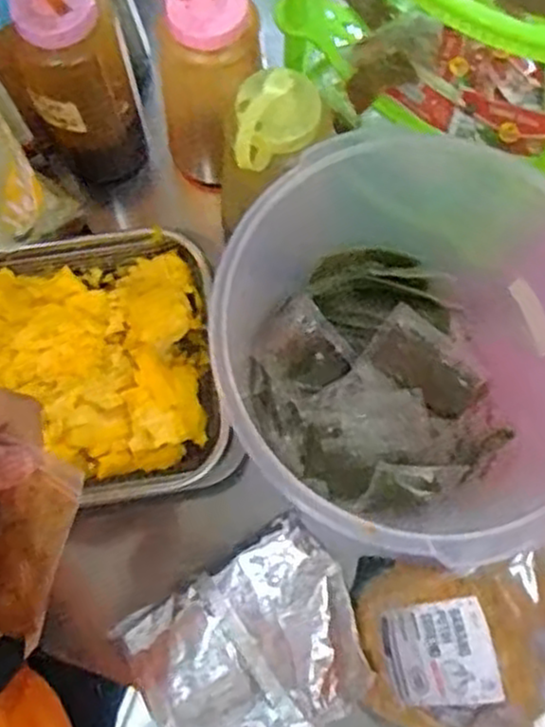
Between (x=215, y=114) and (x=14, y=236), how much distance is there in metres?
0.191

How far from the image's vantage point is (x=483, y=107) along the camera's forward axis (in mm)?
554

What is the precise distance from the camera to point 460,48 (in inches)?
22.15

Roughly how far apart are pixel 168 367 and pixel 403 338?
194 millimetres

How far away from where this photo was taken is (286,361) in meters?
0.624

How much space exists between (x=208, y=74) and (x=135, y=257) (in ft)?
0.566

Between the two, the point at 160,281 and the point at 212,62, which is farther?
the point at 160,281

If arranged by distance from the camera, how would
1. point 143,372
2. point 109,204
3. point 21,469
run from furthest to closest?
point 109,204 > point 143,372 > point 21,469

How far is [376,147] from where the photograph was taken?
1.536ft

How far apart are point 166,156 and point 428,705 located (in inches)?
20.29

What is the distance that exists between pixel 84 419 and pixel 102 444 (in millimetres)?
24

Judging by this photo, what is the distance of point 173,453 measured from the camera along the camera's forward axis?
596mm

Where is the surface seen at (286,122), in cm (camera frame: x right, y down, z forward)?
(0.9, -15.8, 48.1)

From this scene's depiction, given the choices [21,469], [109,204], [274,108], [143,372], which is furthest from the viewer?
[109,204]

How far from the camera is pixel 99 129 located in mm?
610

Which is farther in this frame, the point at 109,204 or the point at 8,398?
the point at 109,204

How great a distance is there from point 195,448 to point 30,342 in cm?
15.5

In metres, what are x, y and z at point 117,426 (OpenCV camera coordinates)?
(-0.119, 0.046, 0.589)

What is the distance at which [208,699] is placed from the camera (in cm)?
59.6

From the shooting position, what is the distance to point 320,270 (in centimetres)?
61.5

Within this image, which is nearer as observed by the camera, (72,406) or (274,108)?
(274,108)

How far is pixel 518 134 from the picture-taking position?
1.818ft

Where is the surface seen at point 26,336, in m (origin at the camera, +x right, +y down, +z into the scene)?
(-0.195, -0.023, 0.600)
